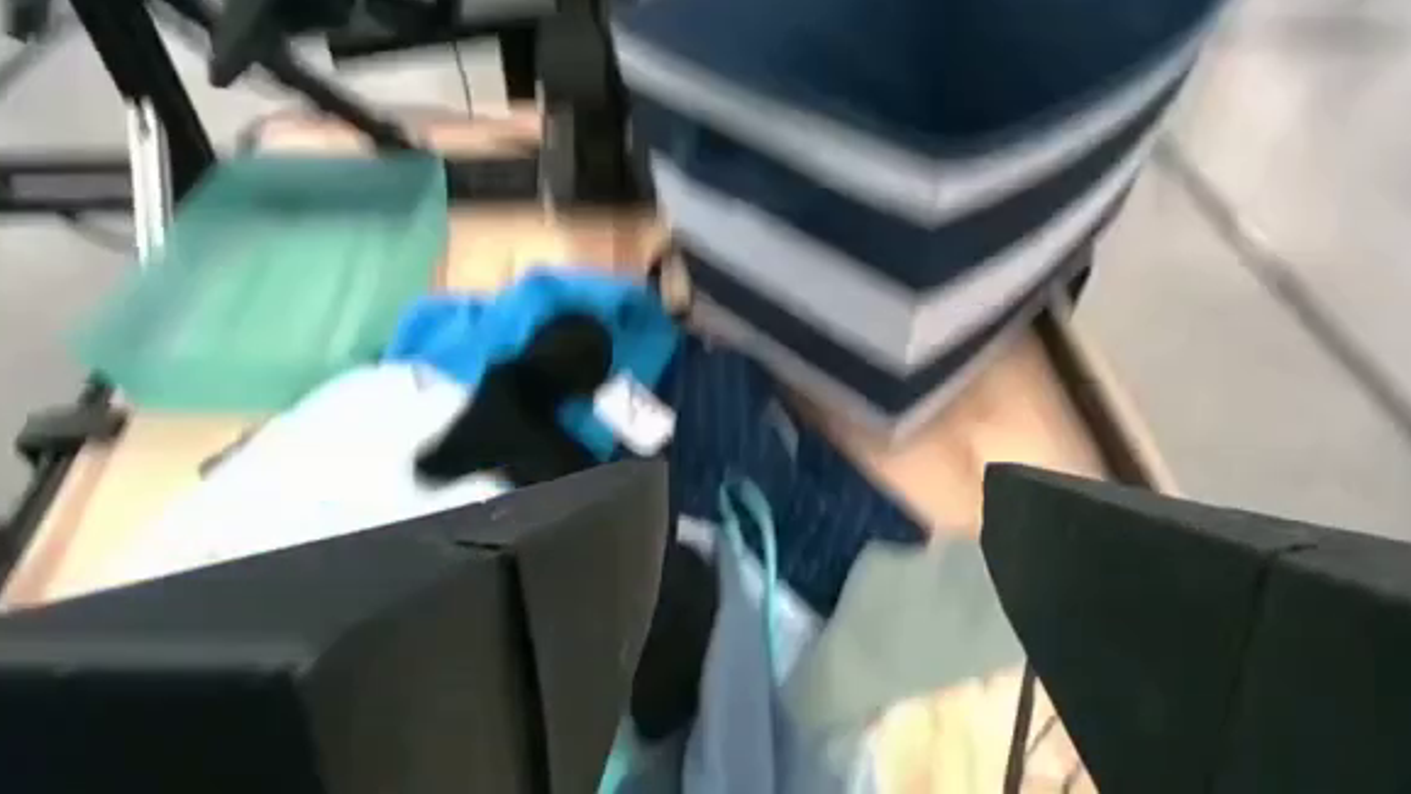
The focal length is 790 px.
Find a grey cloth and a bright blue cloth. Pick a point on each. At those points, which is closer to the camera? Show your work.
Grey cloth: at (921, 636), depth ≈ 47.2 cm
Bright blue cloth: at (460, 333), depth ≈ 53.1 cm
Depths: 47.2 < 53.1
Closer to the camera: grey cloth
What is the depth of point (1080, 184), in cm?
47.3
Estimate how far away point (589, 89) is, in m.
0.72
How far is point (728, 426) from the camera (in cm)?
55.1
